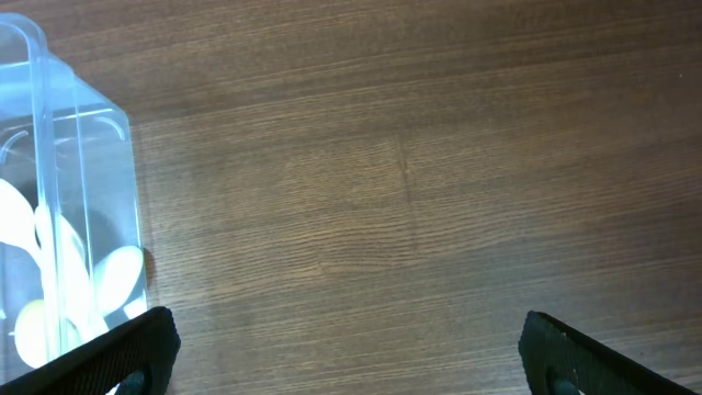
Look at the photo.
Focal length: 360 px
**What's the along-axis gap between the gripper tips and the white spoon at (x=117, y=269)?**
13.7 centimeters.

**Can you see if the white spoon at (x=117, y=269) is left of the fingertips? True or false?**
True.

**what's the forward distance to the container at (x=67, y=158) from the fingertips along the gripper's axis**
19.3 centimeters.

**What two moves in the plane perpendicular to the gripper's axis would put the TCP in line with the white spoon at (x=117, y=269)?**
Left: 16.7 centimeters and down: 8.2 centimeters.

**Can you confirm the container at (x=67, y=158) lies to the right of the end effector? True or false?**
False.

